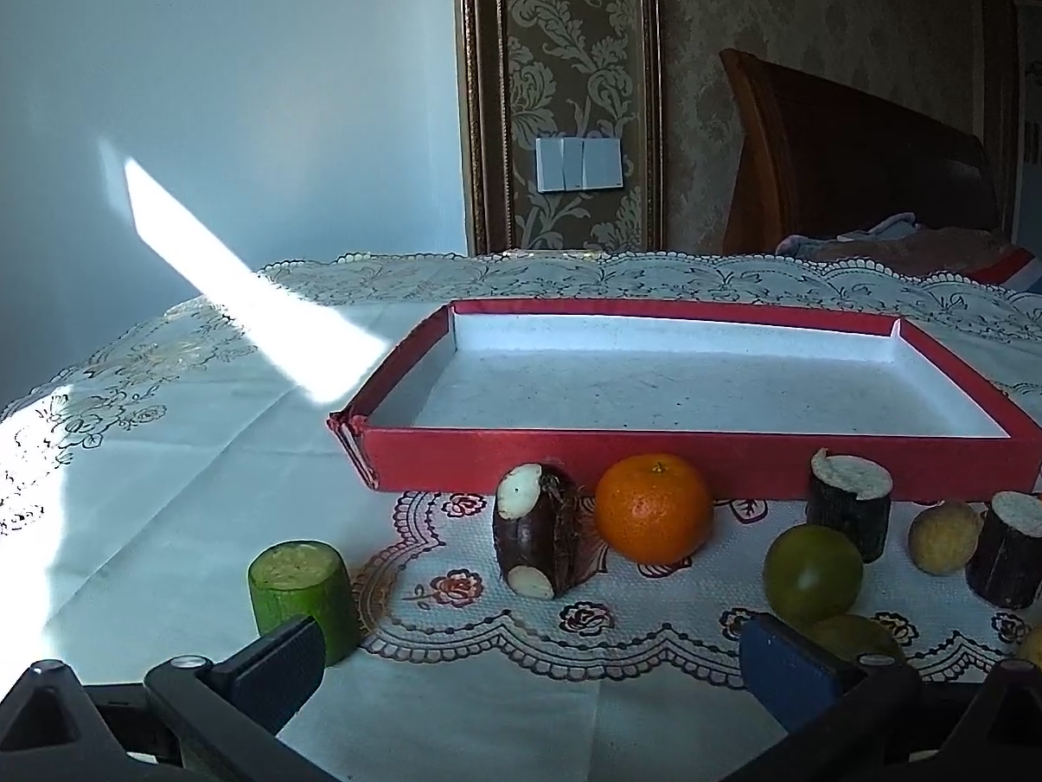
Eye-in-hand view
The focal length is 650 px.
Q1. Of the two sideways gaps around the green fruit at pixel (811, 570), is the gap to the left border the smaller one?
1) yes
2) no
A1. 2

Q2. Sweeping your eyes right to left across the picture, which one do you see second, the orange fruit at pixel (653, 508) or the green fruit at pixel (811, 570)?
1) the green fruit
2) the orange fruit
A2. 2

